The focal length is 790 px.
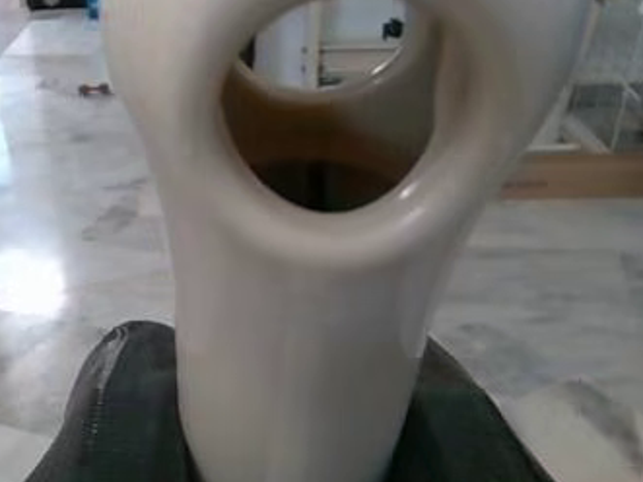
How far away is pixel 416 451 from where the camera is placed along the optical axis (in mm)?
78

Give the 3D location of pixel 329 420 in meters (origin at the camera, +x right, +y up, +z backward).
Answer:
(0.001, -0.015, -0.065)

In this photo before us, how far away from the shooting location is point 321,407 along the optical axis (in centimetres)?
6.4

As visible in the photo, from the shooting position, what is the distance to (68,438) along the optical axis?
76mm

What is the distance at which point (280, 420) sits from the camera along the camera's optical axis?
0.213 ft

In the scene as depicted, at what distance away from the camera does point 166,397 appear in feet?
0.238

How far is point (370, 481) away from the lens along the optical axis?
0.243 ft

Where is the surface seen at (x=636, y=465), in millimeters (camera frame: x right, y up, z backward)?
(457, -330, -1207)

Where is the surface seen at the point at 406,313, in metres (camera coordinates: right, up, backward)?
(0.007, -0.006, -0.065)

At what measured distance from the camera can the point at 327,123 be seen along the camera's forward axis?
0.068 m

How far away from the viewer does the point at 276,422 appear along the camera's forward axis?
65mm

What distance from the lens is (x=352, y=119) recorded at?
6.8 centimetres
